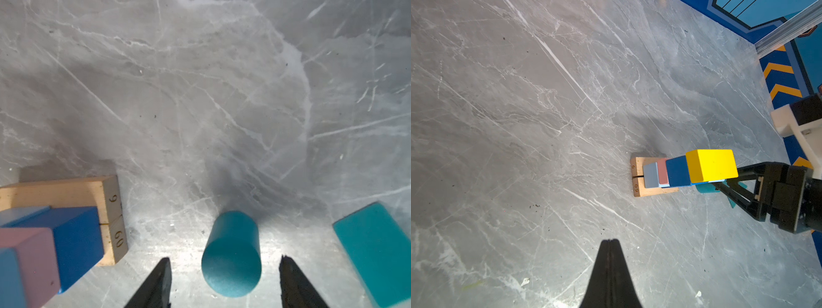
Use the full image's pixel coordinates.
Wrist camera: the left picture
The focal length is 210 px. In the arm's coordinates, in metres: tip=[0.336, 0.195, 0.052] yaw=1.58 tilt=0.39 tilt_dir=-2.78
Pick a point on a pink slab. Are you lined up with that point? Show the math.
Pink slab: at (31, 252)
Spot straight below the gripper: (226, 258)
Gap right in the picture: about -0.077 m
Gap up in the picture: about 0.012 m
Picture right, in the arm's axes = (cos(yaw), sin(yaw)) = (cos(1.58), sin(1.58)) = (-0.009, 1.000)
Picture up, in the arm's axes = (-sin(yaw), cos(yaw)) = (-1.000, -0.009)
Move = gap right * picture right + gap up * picture up = -0.077 * (-0.009, 1.000) + 0.012 * (-1.000, -0.009) = (-0.011, -0.077) m
Goal = tip + move = (0.336, 0.195) + (-0.011, -0.077) = (0.325, 0.118) m
Length of the move = sqrt((-0.011)^2 + (-0.077)^2) = 0.078 m
Lined up (within 0.02 m)? 0.078 >= 0.02, so no
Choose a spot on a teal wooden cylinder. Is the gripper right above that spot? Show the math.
Teal wooden cylinder: at (231, 256)
Spot straight below the gripper: (226, 258)
Gap right in the picture: about 0.002 m
Gap up in the picture: about 0.001 m
Picture right, in the arm's axes = (cos(yaw), sin(yaw)) = (cos(1.58), sin(1.58)) = (-0.009, 1.000)
Picture up, in the arm's axes = (-sin(yaw), cos(yaw)) = (-1.000, -0.009)
Move = gap right * picture right + gap up * picture up = 0.002 * (-0.009, 1.000) + 0.001 * (-1.000, -0.009) = (-0.001, 0.002) m
Goal = tip + move = (0.336, 0.195) + (-0.001, 0.002) = (0.335, 0.197) m
Length of the move = sqrt((-0.001)^2 + 0.002^2) = 0.002 m
Lined up (within 0.02 m)? 0.002 < 0.02, so yes
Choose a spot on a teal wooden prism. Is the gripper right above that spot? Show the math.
Teal wooden prism: at (387, 256)
Spot straight below the gripper: (226, 258)
Gap right in the picture: about 0.081 m
Gap up in the picture: about -0.002 m
Picture right, in the arm's axes = (cos(yaw), sin(yaw)) = (cos(1.58), sin(1.58)) = (-0.009, 1.000)
Picture up, in the arm's axes = (-sin(yaw), cos(yaw)) = (-1.000, -0.009)
Move = gap right * picture right + gap up * picture up = 0.081 * (-0.009, 1.000) + (-0.002) * (-1.000, -0.009) = (0.001, 0.081) m
Goal = tip + move = (0.336, 0.195) + (0.001, 0.081) = (0.337, 0.276) m
Length of the move = sqrt(0.001^2 + 0.081^2) = 0.081 m
Lined up (within 0.02 m)? 0.081 >= 0.02, so no
